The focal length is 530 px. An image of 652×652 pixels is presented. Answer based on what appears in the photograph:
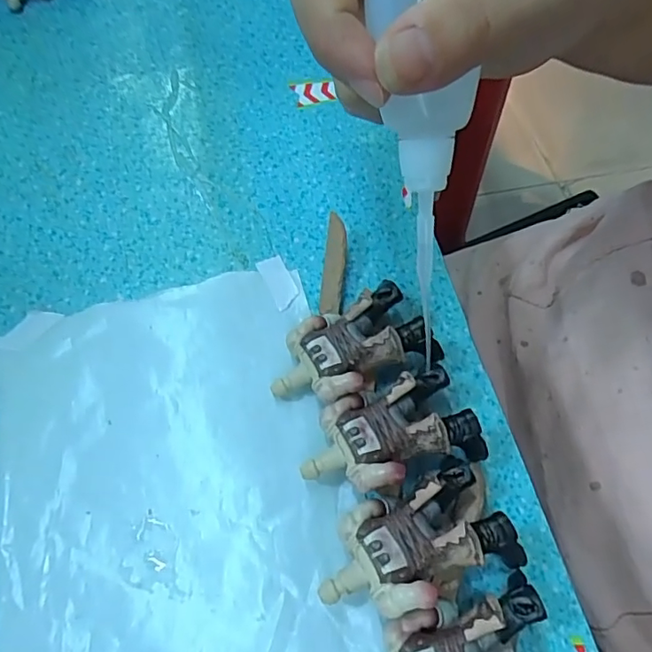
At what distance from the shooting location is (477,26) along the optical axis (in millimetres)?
132

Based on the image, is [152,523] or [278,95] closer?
[152,523]

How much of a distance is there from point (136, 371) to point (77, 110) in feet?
0.469

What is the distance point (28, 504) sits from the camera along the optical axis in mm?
176

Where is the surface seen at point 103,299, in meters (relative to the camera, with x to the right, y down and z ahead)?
(-0.090, -0.011, 0.214)

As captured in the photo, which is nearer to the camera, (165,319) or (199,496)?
(199,496)

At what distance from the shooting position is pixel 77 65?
26.9 cm

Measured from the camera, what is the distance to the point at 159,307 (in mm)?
213

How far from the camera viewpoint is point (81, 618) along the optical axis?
0.163 meters

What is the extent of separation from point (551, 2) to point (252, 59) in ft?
0.598

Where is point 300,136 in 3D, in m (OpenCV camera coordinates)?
(-0.012, -0.092, 0.256)

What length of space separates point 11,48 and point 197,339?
0.197 m

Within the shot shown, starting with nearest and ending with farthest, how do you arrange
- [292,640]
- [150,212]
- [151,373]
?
[292,640] < [151,373] < [150,212]

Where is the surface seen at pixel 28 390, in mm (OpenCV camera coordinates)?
(-108, 23, 192)

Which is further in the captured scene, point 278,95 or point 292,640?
point 278,95

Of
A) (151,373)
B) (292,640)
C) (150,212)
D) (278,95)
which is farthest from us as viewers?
(278,95)

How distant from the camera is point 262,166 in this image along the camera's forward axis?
0.815ft

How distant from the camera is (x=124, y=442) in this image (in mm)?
187

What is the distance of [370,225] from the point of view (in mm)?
239

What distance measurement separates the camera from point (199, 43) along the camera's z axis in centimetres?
28.2

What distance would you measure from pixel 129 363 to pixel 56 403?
2.8 centimetres

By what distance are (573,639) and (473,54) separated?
17.8 cm

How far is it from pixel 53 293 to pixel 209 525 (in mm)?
113
